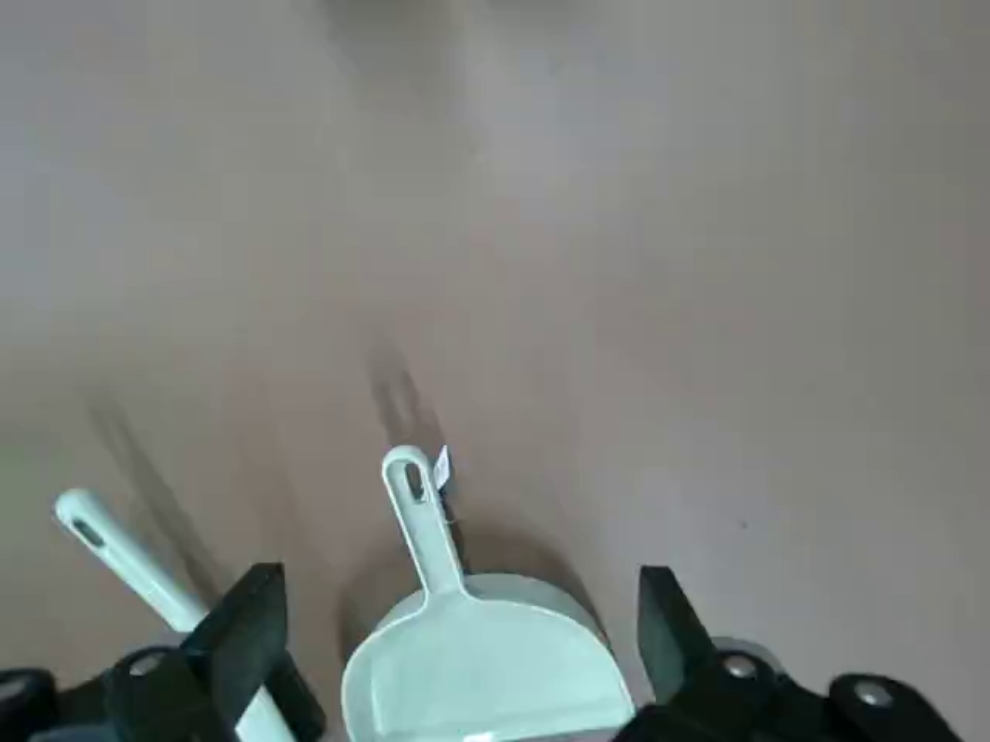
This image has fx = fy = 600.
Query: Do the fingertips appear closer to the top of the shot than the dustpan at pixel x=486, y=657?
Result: Yes.
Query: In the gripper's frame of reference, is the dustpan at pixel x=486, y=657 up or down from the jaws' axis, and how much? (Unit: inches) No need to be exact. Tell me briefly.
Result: Move the gripper 9 inches down.
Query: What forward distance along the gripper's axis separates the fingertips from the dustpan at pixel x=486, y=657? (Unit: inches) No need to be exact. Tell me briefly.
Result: Roughly 13 inches ahead of the tips.
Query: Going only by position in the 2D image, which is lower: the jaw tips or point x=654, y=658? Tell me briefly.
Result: Point x=654, y=658 is lower in the 2D image.
